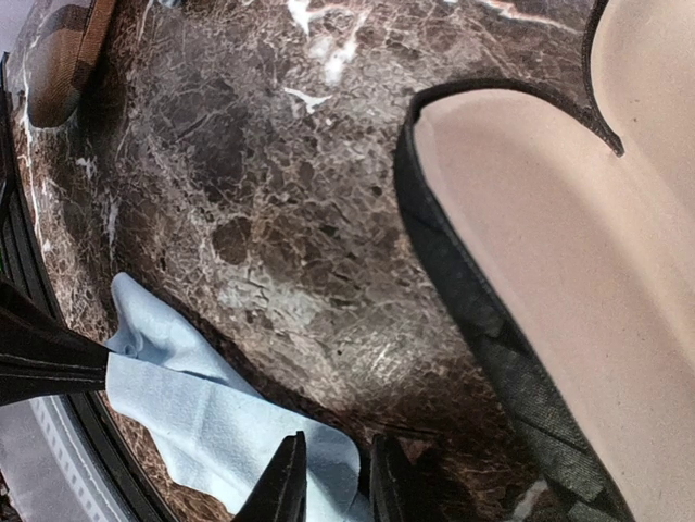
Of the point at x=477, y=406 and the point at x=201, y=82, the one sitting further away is the point at x=201, y=82.
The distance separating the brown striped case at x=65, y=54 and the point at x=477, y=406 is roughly 0.231 m.
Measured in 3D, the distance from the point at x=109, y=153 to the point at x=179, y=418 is 0.131 m.
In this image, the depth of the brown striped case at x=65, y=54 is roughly 0.135 m.
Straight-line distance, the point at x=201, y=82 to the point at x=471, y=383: 0.138 m.
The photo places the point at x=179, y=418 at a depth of 0.103 m.
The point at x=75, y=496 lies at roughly 0.195 m from the camera.
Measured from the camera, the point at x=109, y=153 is 0.155 m away.
